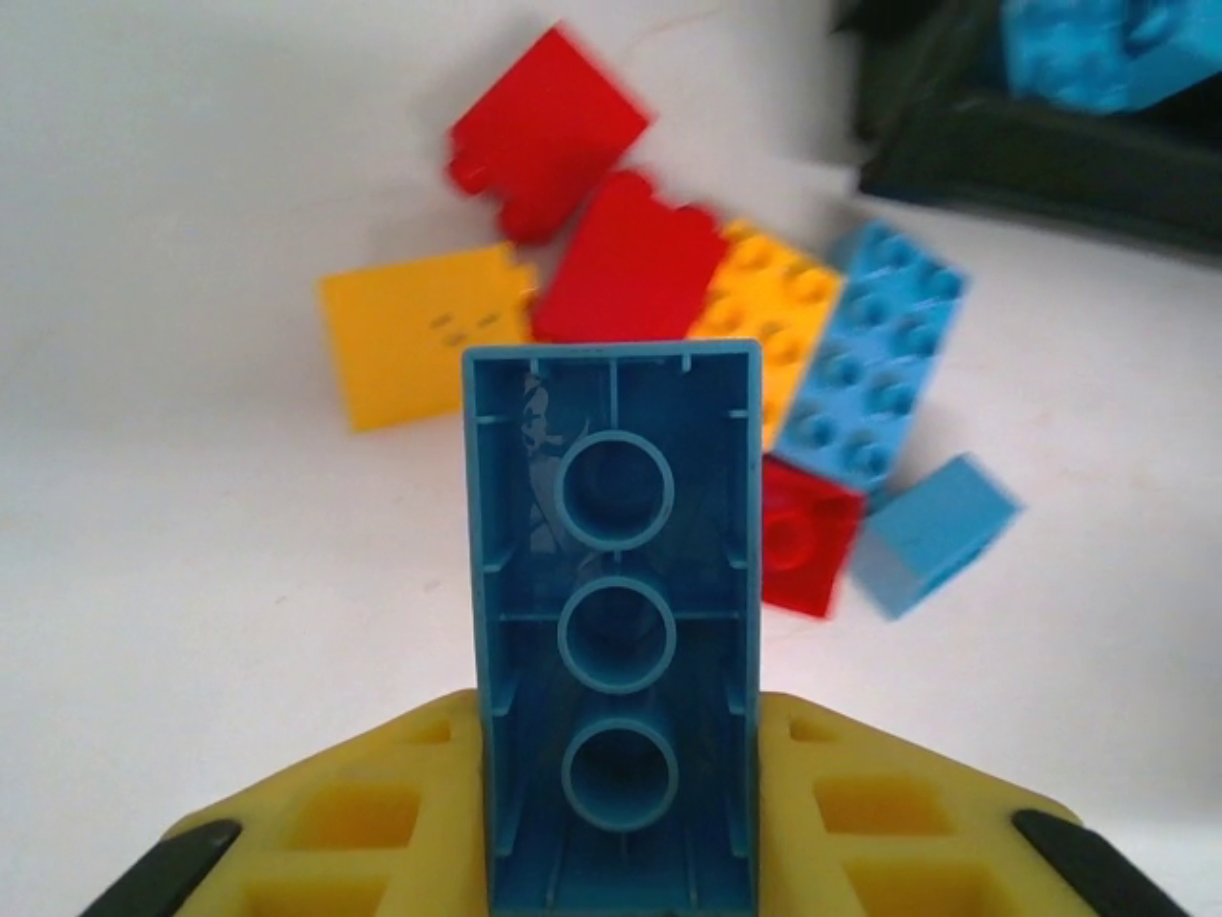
- Taking the top-left corner as the origin, which would have the maximum y pixel coordinate, the long blue brick at x=613, y=457 or the yellow brick at x=401, y=319?
A) the yellow brick B) the long blue brick
- B
- To start with the rightmost of the two items in the image, which should the arm pick up, the long blue brick at x=613, y=457 or the yellow brick at x=401, y=319?
A) the long blue brick B) the yellow brick
- A
- If a sensor reports each object's distance from the lens in meters, which reading would be lower, the yellow brick at x=401, y=319 or the long blue brick at x=613, y=457?
A) the long blue brick B) the yellow brick
- A
- Someone named the side of the yellow brick at x=401, y=319 that the long blue brick at x=613, y=457 is on and got it wrong. Which side did they name, right or left?
A) right B) left
- B
